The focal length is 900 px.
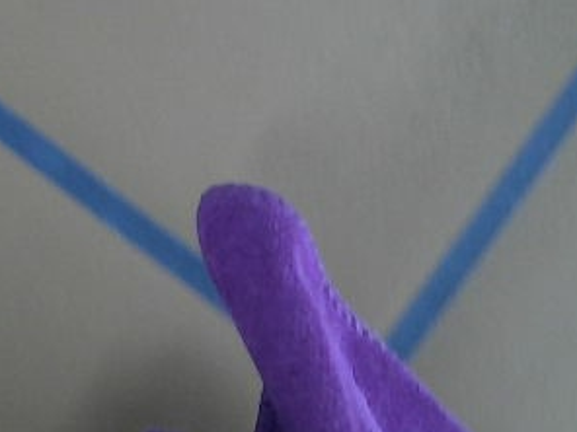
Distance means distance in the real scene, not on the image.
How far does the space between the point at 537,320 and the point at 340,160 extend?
80mm

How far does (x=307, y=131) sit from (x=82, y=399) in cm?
10.9

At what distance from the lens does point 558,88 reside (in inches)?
12.06

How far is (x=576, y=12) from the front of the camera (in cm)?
31.2

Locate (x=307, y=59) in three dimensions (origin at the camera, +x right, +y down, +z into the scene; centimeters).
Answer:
(0.5, -4.9, 29.4)

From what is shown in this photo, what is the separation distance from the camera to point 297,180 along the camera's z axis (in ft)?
0.942

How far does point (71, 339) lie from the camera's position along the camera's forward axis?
26.7 centimetres

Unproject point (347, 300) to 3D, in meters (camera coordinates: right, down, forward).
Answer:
(0.018, 0.027, 0.283)

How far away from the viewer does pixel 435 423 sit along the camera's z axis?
208mm

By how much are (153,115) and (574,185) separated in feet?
0.448

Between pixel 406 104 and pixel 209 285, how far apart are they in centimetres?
8.6

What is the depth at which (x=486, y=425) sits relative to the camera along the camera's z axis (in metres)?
0.284

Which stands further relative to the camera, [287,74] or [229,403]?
[287,74]

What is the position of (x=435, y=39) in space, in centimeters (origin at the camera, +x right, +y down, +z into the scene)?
(4.7, -5.6, 30.2)

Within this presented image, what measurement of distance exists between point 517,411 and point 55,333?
5.74 inches

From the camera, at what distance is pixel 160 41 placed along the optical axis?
288mm

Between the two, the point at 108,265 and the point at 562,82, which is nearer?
the point at 108,265

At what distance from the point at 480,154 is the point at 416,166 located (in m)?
0.021

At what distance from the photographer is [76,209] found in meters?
0.274

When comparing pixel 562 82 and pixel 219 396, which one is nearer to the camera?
pixel 219 396

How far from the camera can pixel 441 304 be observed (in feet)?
0.945
